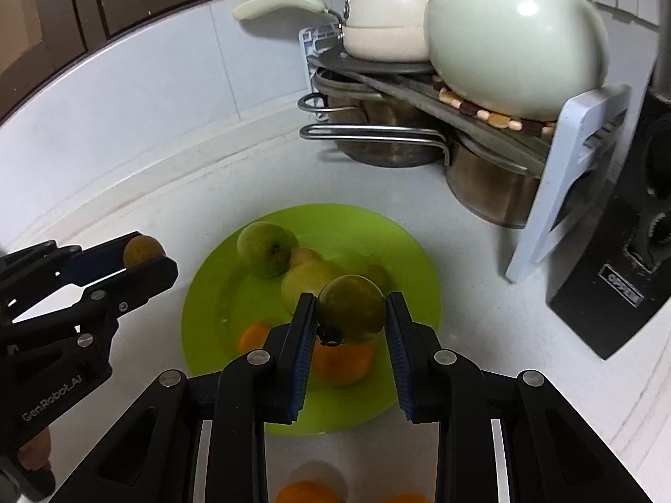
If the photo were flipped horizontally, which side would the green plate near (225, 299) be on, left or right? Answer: Right.
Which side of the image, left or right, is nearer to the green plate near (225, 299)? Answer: Left.
